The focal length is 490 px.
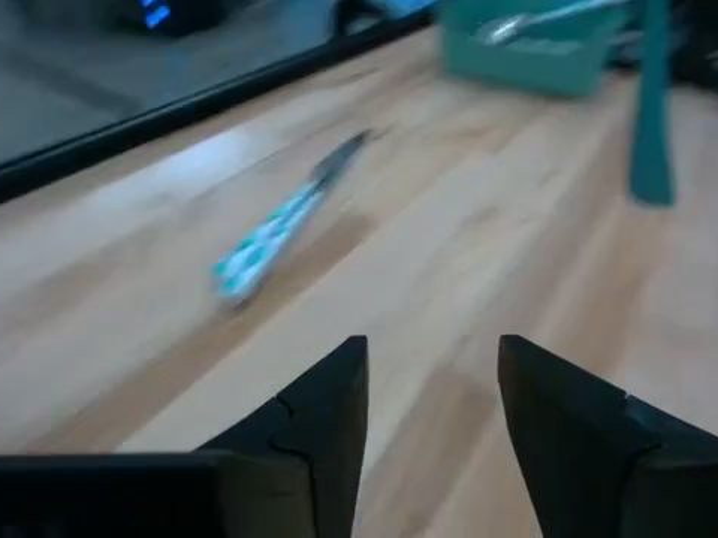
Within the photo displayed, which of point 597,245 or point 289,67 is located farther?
point 289,67

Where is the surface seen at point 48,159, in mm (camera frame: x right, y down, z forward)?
(-232, -82, 378)

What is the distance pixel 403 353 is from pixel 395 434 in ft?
0.162

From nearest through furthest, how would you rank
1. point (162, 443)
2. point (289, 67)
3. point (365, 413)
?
point (365, 413)
point (162, 443)
point (289, 67)

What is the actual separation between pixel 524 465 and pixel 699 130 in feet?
1.802

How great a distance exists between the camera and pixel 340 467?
0.073 metres

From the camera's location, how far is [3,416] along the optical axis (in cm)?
23.3

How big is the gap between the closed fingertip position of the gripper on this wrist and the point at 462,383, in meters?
0.152

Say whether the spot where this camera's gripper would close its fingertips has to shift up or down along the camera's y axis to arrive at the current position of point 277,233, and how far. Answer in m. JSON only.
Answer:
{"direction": "up", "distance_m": 0.044}

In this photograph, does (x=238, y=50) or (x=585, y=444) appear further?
(x=238, y=50)

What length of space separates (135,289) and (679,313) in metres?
0.336

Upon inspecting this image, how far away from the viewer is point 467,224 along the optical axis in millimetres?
355

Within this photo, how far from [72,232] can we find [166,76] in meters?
2.676

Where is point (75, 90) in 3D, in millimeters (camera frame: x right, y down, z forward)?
(-1413, -894, 2510)

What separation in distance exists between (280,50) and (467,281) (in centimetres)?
314.3

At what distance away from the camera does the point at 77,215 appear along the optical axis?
352mm

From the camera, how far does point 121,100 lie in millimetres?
2441

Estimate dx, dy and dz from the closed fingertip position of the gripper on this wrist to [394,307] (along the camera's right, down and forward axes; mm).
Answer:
(4, 3, 182)

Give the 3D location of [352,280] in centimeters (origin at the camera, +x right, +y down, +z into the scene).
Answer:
(-0.4, 0.7, 30.8)

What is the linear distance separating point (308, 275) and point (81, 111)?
250.2 cm

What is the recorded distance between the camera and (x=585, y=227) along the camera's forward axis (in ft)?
1.170

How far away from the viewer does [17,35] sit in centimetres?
305.0

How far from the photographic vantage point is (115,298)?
292 mm

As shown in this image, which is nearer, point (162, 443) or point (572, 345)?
point (162, 443)

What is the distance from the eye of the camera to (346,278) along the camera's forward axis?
31.0 cm

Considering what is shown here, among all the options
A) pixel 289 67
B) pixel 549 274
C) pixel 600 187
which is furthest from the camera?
pixel 289 67

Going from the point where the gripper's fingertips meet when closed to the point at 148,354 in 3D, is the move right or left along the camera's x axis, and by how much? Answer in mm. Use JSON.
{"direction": "left", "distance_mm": 127}
